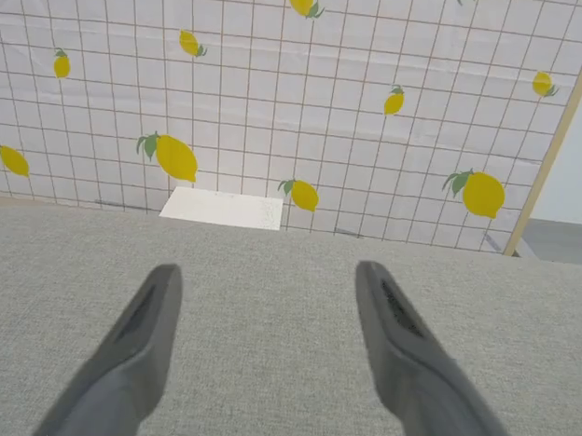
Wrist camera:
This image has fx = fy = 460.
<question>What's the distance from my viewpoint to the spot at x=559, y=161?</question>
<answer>105.0 cm</answer>
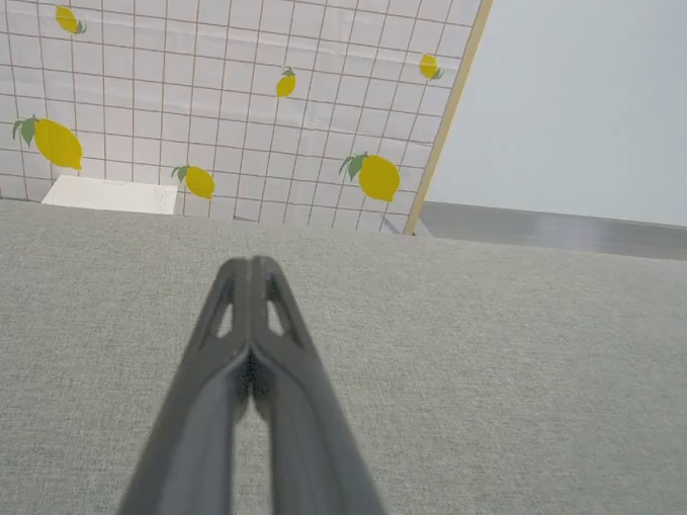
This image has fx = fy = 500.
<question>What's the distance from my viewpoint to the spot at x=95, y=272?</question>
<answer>30.4 cm</answer>
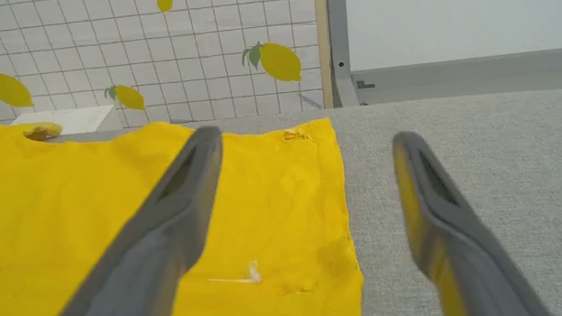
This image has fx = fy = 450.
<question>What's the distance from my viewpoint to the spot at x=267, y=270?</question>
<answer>26.2 cm</answer>
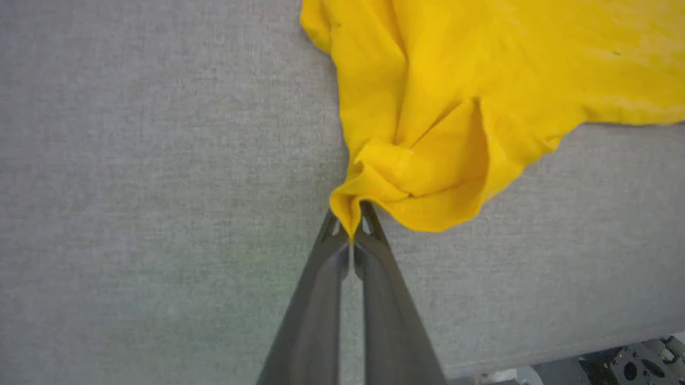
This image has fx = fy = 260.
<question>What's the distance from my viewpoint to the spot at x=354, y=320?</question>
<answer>12.4 cm</answer>
